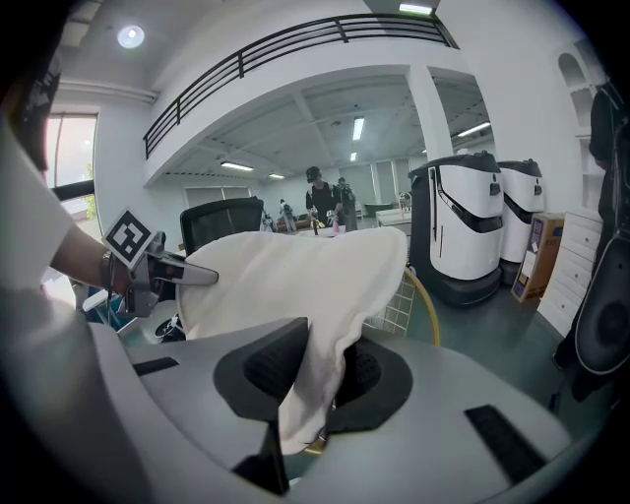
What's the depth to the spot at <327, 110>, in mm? 2199 mm
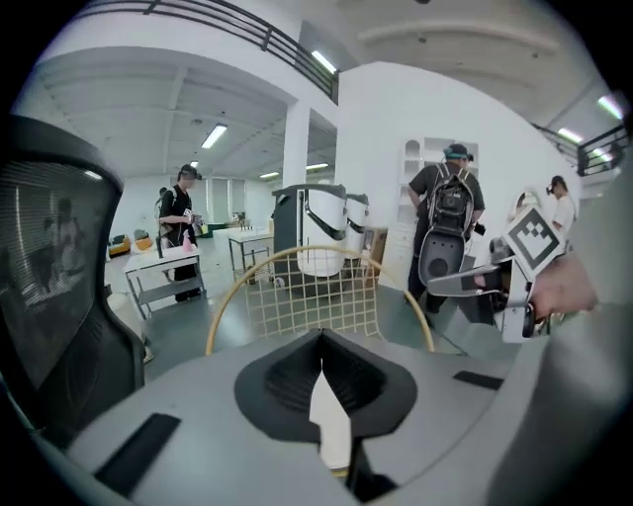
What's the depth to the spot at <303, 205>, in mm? 1268 mm
